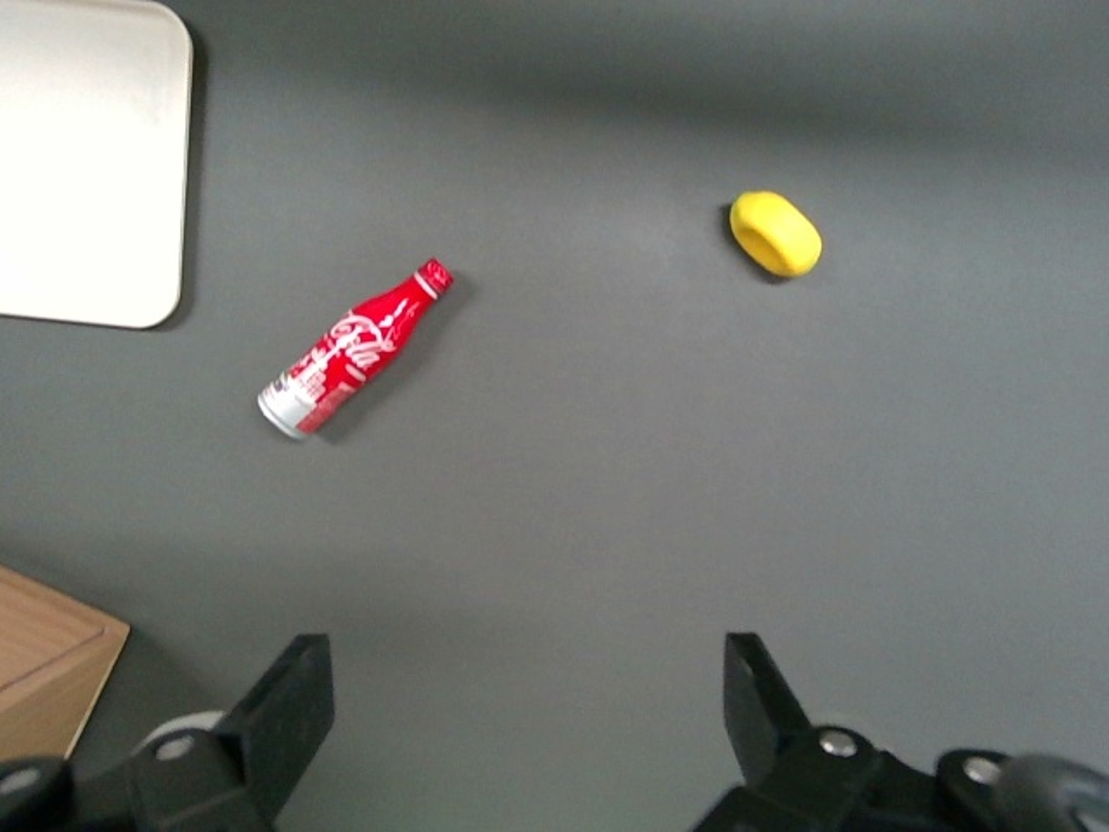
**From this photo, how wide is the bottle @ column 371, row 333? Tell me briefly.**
Best guess: 5.1 cm.

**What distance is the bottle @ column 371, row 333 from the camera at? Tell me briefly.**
Depth: 54.3 cm.

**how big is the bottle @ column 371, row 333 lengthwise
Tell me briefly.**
Around 19.0 cm, longest side.

